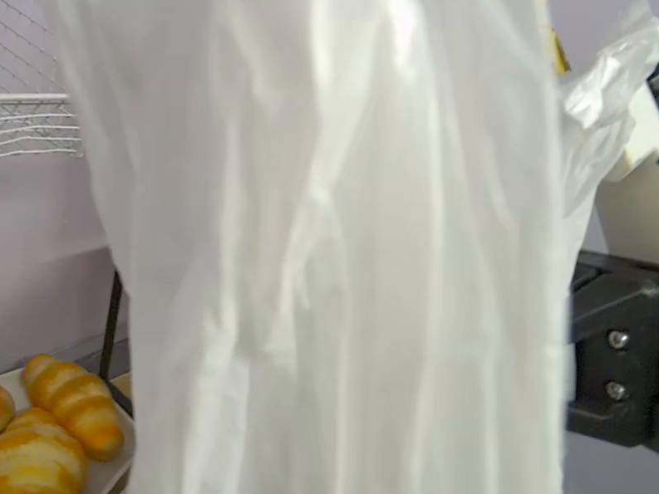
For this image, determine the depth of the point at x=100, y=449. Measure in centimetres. roughly 46 centimetres
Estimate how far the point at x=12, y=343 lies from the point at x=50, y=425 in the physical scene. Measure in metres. roughly 0.16 metres
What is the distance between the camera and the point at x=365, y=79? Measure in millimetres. roughly 55 millimetres
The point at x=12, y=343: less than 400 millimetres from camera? no
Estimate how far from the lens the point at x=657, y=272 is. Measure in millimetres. roughly 247 millimetres
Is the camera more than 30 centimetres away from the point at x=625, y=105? no
